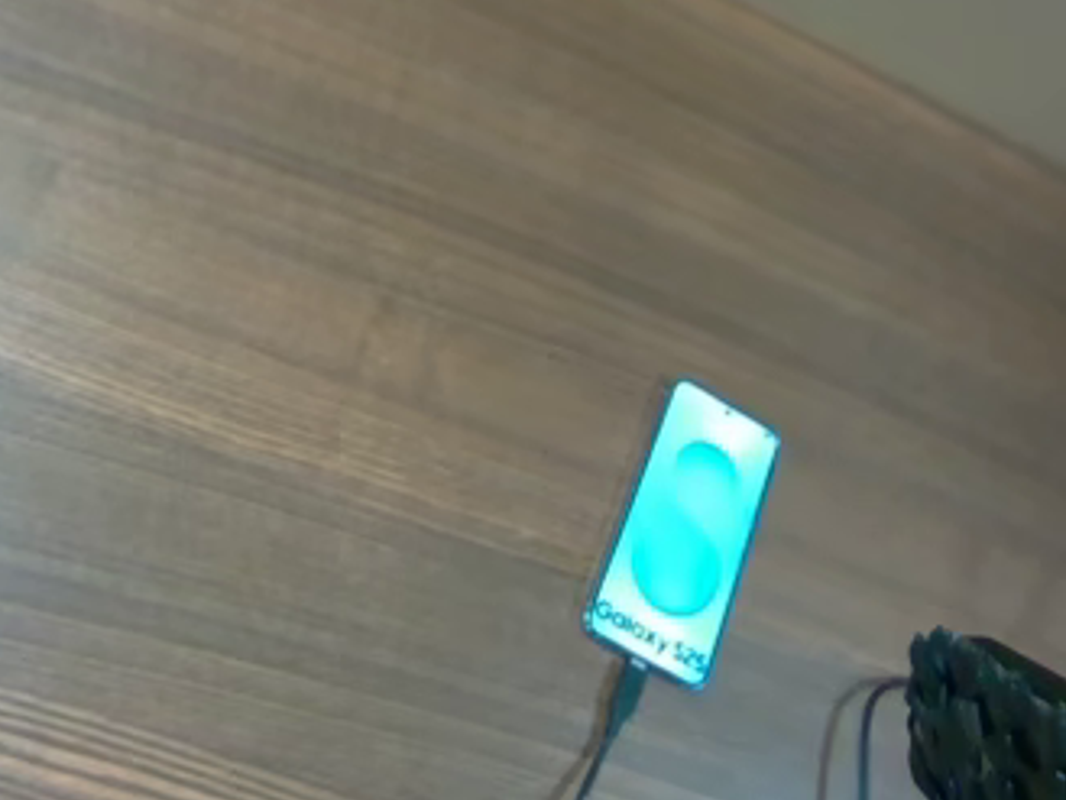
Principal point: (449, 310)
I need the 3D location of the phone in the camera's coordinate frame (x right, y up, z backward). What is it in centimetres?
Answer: [10.4, -15.0, -51.9]
